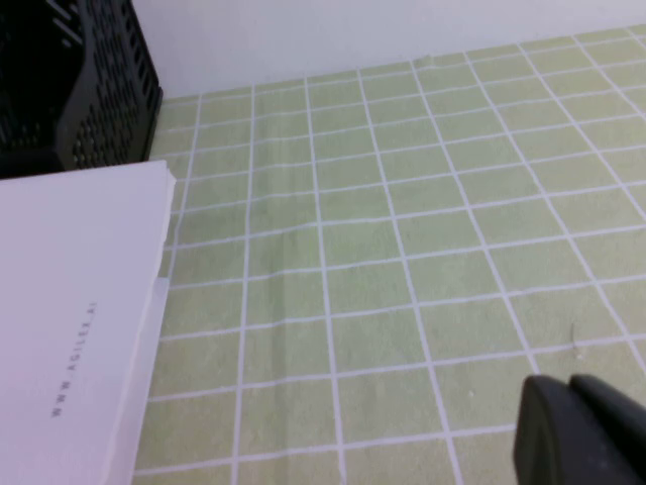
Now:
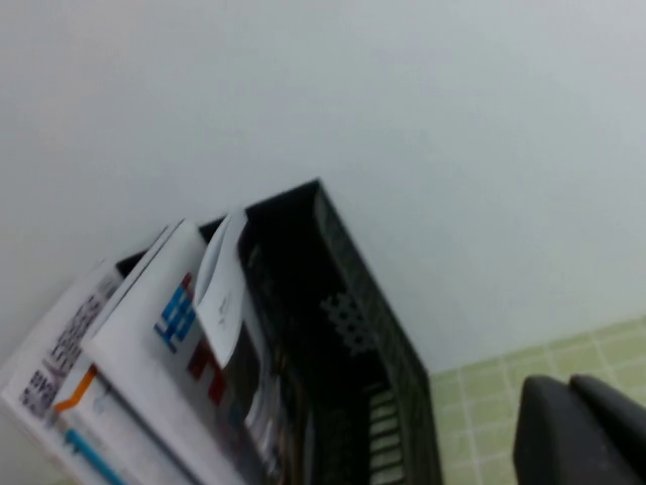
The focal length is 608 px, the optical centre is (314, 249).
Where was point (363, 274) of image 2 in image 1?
out of view
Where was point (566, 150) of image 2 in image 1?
out of view
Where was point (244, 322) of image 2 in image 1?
out of view
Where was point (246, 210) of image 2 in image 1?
out of view
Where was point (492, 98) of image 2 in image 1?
out of view
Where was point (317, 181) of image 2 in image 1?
out of view
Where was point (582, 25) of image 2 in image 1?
out of view
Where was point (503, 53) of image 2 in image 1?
out of view
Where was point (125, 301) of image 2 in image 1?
out of view
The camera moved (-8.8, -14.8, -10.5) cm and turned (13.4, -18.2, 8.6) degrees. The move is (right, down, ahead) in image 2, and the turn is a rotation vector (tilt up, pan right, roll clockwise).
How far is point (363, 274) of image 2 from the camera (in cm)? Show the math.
Match in image 1: out of view, so can't triangulate
Depth by eye: about 58.9 cm
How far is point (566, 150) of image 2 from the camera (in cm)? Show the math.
Match in image 1: out of view, so can't triangulate
Depth by eye: about 54.1 cm
